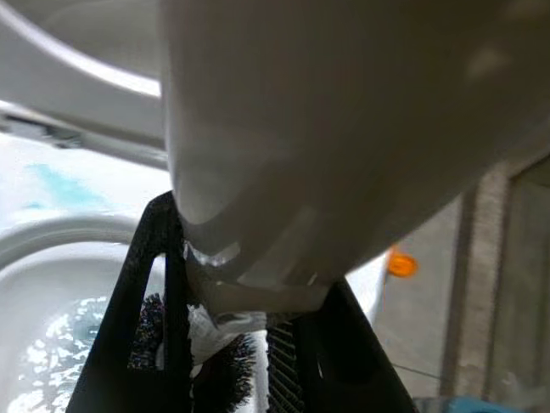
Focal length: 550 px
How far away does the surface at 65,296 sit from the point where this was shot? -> ~50.3 centimeters.
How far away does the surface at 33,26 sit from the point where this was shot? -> ~30.0 centimeters.
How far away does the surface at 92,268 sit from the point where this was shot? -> ~48.1 centimeters.
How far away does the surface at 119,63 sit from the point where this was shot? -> ~32.7 centimeters.
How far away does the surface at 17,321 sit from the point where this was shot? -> ~47.6 centimeters.
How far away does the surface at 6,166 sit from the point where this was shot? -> ~40.5 centimeters.
